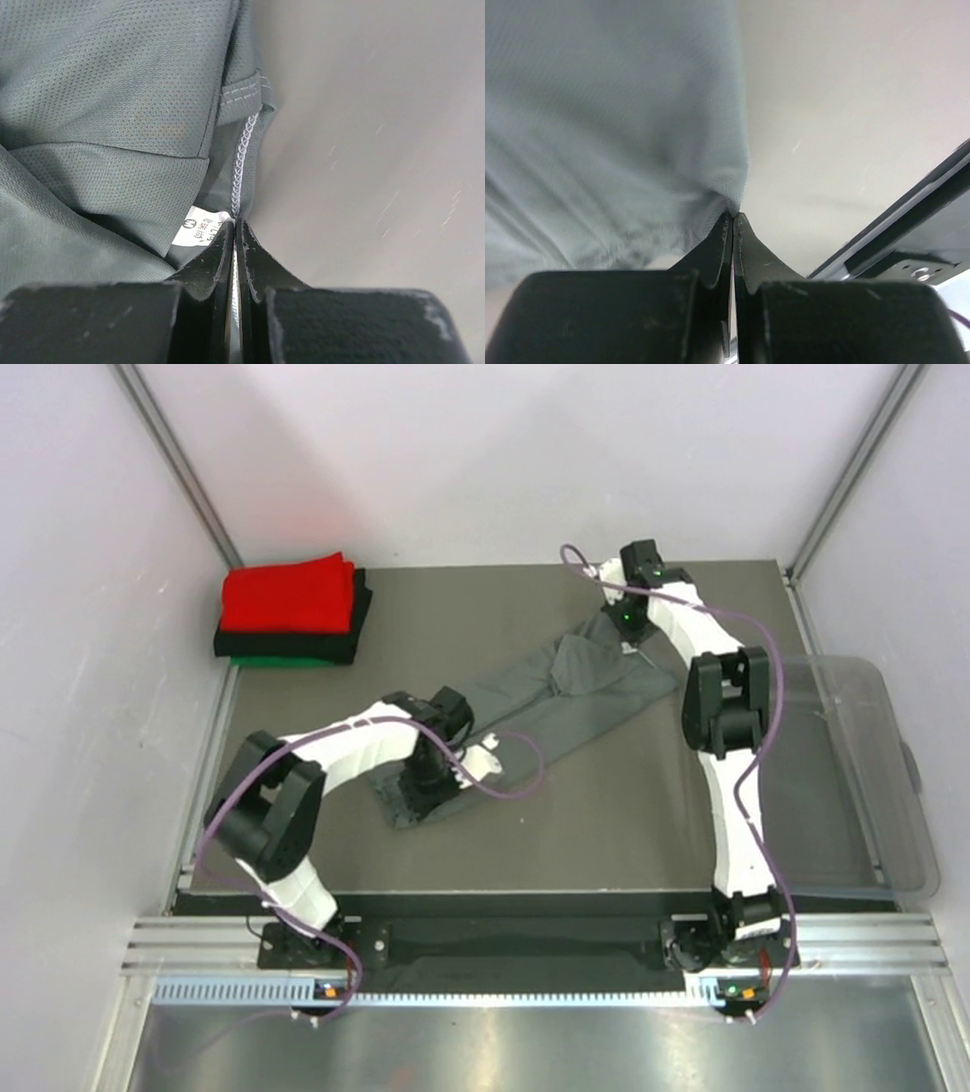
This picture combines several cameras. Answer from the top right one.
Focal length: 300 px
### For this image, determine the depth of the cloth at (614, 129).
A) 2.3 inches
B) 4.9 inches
B) 4.9 inches

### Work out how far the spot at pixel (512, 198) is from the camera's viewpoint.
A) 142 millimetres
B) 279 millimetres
A) 142 millimetres

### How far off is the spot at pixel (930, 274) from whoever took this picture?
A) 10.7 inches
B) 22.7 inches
A) 10.7 inches

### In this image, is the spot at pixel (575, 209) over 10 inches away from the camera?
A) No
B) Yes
A) No

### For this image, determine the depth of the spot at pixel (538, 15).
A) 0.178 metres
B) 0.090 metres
B) 0.090 metres

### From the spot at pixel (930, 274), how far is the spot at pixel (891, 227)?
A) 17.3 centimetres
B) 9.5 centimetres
B) 9.5 centimetres

